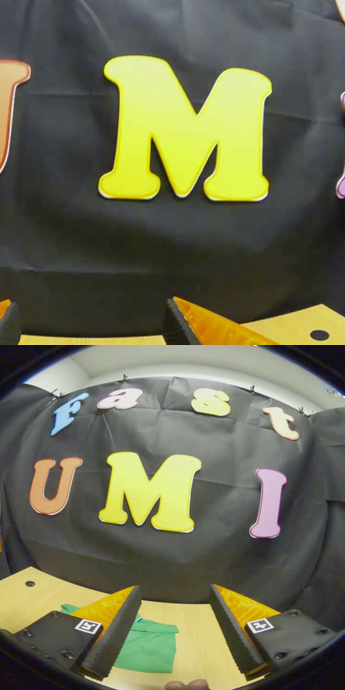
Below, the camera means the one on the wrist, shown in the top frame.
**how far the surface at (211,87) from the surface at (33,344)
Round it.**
~0.67 m.

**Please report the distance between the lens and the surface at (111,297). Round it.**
~0.53 m.

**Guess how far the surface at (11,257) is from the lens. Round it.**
~0.47 m.

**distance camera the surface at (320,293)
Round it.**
~0.73 m.

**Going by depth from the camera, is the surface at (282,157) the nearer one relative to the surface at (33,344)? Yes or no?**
No.

